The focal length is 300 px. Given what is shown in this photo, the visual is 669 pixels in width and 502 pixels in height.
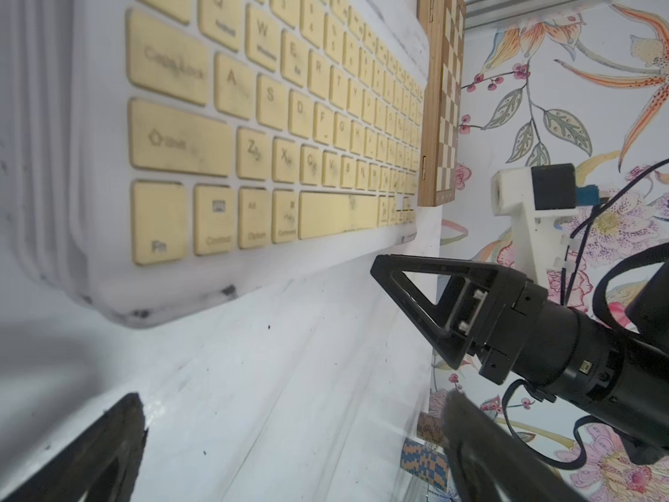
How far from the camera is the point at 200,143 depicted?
0.243 ft

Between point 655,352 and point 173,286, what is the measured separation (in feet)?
0.914

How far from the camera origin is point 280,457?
0.619 feet

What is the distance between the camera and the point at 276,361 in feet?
0.572

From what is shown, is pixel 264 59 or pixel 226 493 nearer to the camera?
pixel 264 59

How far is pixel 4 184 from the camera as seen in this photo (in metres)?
0.065

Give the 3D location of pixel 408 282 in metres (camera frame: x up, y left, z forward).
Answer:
(-0.021, -0.050, 0.224)

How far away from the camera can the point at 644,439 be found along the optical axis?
8.33 inches

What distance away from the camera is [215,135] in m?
0.078

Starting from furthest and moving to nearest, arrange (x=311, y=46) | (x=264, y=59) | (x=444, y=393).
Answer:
1. (x=444, y=393)
2. (x=311, y=46)
3. (x=264, y=59)

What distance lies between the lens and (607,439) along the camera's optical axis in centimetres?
56.7

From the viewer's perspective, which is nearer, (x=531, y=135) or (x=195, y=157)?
(x=195, y=157)

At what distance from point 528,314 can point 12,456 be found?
0.238 m

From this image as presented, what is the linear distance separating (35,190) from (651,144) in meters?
0.691

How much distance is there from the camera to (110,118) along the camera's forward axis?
5.5 cm

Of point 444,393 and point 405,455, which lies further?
point 444,393

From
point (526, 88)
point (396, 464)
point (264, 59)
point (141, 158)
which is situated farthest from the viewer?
point (526, 88)

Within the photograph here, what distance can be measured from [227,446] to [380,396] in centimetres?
24.2

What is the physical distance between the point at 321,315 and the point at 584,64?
22.99 inches

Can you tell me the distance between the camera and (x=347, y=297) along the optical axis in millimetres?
251

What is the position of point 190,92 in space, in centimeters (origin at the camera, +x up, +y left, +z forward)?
(3.7, 3.6, 7.0)

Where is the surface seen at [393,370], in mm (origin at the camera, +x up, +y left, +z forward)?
(-135, -68, 387)

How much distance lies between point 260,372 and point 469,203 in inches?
21.88
